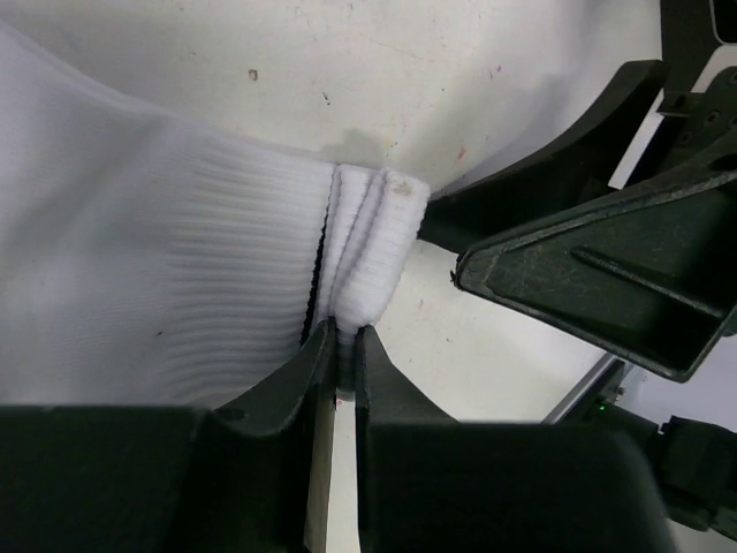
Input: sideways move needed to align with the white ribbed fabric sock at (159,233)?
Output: Left by 4.5 cm
